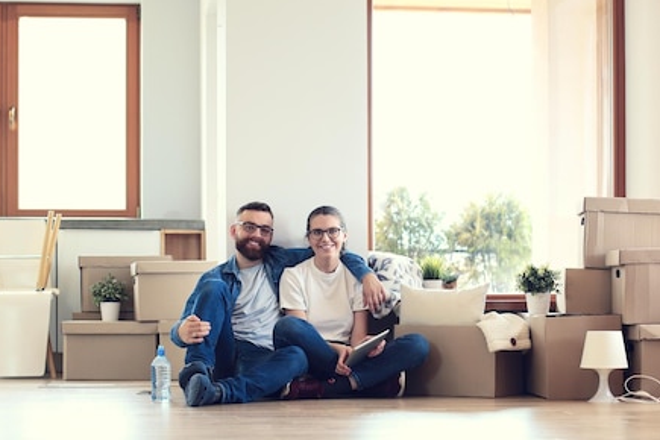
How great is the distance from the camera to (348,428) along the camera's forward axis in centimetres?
398

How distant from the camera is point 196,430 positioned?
3.95 meters

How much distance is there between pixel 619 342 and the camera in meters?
5.00

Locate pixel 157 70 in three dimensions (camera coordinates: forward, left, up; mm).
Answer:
(7914, 1108, 958)

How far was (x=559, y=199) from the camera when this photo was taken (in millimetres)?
6229

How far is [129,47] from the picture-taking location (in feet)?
26.4

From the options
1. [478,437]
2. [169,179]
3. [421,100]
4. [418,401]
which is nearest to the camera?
[478,437]

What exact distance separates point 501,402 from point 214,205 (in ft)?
9.39

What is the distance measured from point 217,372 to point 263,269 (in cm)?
54

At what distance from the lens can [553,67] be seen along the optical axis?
6.30 metres

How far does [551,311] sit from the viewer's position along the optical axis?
6.10 m

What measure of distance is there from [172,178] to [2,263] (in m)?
1.50

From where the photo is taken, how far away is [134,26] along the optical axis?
8074 millimetres

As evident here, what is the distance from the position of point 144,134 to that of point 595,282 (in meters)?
3.51

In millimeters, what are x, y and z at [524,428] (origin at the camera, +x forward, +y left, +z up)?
(4016, -629, -676)

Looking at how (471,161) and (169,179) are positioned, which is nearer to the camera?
(471,161)

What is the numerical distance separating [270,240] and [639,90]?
2.03 metres

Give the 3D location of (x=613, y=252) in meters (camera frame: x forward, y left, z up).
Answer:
(5.34, -1.22, -0.14)

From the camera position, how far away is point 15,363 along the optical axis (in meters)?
6.44

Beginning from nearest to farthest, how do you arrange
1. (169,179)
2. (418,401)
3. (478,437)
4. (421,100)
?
1. (478,437)
2. (418,401)
3. (421,100)
4. (169,179)

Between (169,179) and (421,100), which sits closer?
(421,100)

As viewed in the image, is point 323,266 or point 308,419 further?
point 323,266

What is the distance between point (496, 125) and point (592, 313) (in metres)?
1.27
